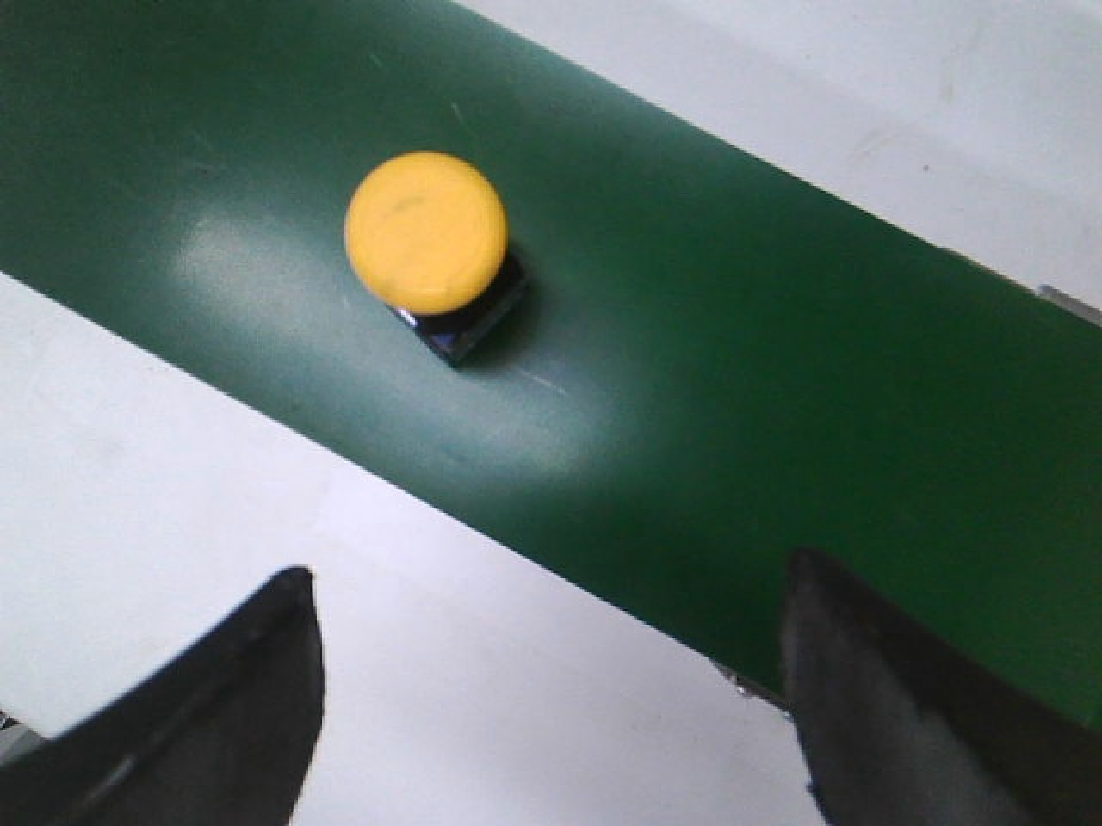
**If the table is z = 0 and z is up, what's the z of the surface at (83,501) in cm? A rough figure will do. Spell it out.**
zero centimetres

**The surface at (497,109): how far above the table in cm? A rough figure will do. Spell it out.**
seven centimetres

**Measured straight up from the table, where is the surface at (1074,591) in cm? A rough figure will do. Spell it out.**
seven centimetres

